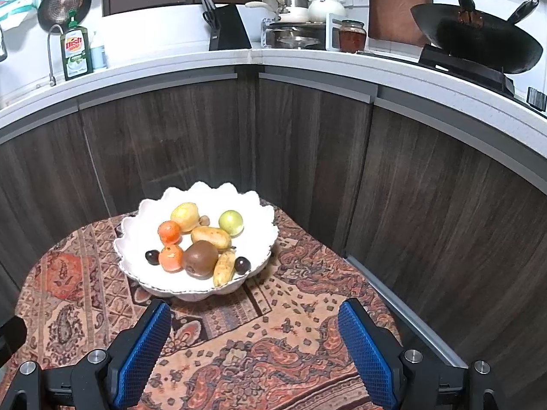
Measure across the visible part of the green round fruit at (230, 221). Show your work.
Physical size ~ 4.9 cm
Edge pixels: (221, 214), (242, 230)
Apparent size = sqrt((242 - 221)**2 + (230 - 214)**2) = 26 px
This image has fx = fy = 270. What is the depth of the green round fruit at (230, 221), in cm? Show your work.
Distance from the camera = focal length * physical size / apparent size = 270 * 4.9 / 26 = 50.9 cm
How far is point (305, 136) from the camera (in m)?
0.528
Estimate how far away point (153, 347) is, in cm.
9.3
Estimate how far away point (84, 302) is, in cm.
37.8
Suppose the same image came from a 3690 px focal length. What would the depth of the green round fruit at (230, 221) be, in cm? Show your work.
Distance from the camera = focal length * physical size / apparent size = 3690 * 4.9 / 26 = 695.4 cm
